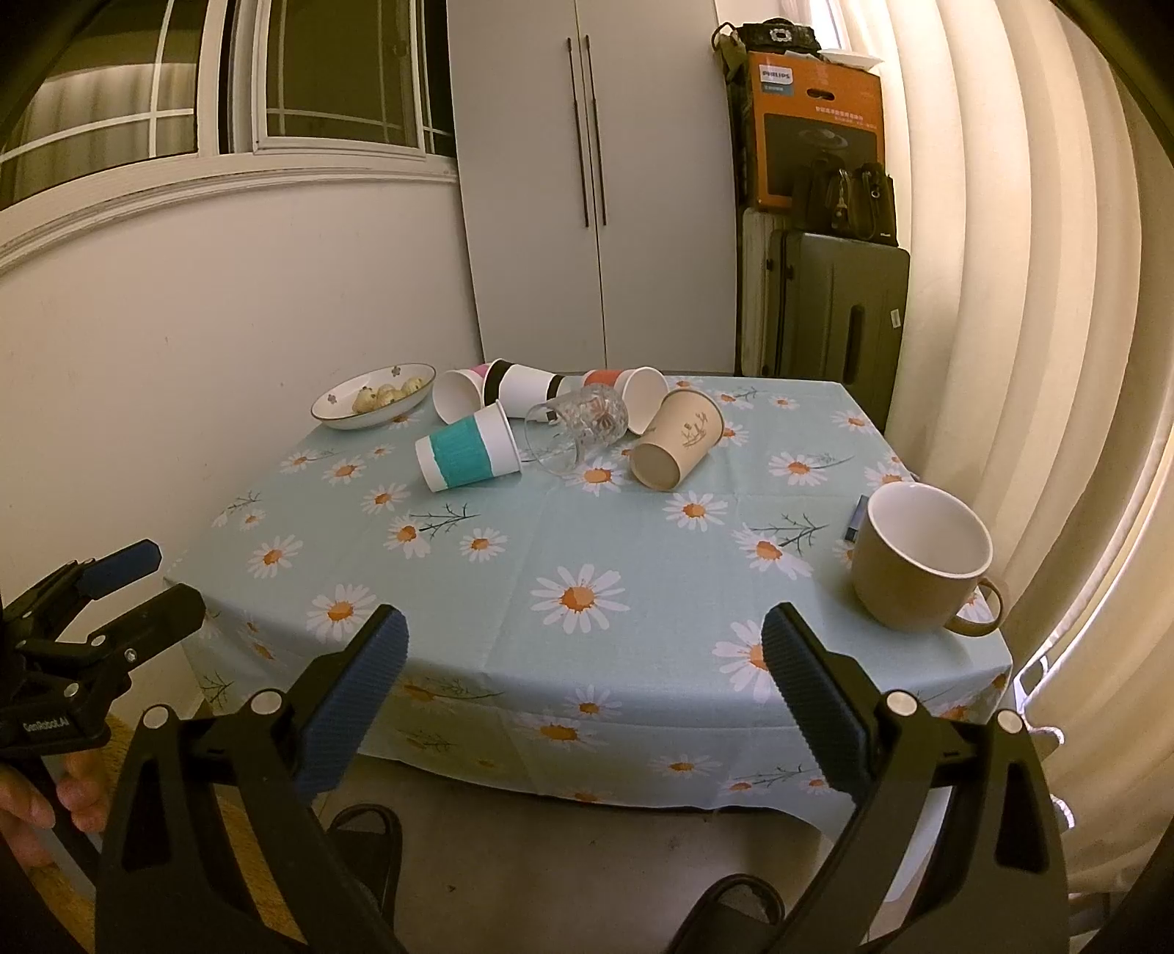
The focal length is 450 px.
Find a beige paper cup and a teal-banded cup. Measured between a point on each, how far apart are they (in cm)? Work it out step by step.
Beige paper cup: at (687, 425), depth ≈ 39.5 cm
Teal-banded cup: at (475, 448), depth ≈ 40.6 cm
Difference in the image plane ≈ 19.3 cm
Depth difference = 40.6 − 39.5 = 1.1 cm
Total distance = √(difference in the image plane² + depth difference²) = √(19.3² + 1.1²) = 19.3 cm
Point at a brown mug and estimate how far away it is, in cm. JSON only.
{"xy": [923, 551], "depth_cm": 25.5}
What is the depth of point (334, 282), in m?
0.93
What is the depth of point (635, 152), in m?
1.25
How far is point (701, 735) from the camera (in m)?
0.25
